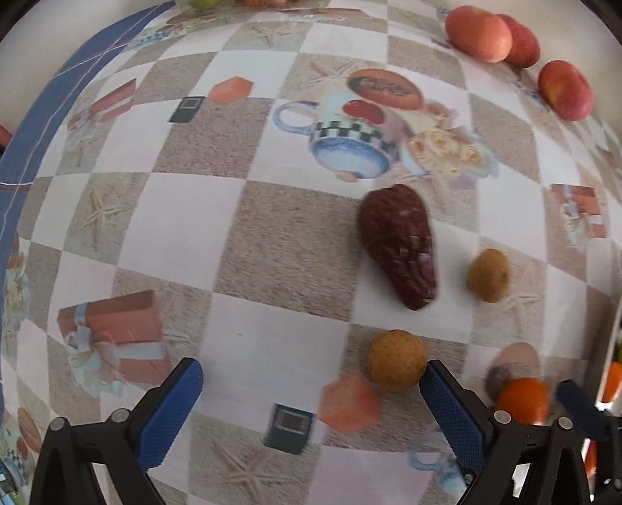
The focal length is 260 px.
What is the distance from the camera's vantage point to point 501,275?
10.1 centimetres

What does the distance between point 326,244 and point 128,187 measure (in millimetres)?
131

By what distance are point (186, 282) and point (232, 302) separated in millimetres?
27

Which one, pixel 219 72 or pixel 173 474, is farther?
pixel 219 72

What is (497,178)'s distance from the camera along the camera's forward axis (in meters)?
0.14

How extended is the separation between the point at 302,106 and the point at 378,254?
106 mm

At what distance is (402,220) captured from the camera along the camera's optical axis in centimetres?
9.8

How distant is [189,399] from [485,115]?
258 mm

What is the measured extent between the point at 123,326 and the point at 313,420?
0.11 m

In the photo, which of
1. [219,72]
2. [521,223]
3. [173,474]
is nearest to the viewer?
[173,474]

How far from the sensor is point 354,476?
3.75 inches

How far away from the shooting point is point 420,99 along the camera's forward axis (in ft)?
0.49

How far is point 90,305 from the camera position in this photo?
0.380 ft

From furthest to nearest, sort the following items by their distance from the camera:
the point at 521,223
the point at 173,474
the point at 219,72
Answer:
the point at 219,72, the point at 521,223, the point at 173,474

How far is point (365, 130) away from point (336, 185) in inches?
1.69

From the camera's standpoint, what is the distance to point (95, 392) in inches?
4.02

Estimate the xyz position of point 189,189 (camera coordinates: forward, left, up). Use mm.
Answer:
(134, 68, 37)

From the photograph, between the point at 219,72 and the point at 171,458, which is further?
the point at 219,72

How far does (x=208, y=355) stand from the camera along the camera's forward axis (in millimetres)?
112

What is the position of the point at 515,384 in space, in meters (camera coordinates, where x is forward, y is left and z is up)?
(0.093, -0.109, -0.065)

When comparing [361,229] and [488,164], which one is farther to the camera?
[488,164]

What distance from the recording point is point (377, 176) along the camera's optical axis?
136mm

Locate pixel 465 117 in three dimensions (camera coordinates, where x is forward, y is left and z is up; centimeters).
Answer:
(14.8, -11.0, 10.2)
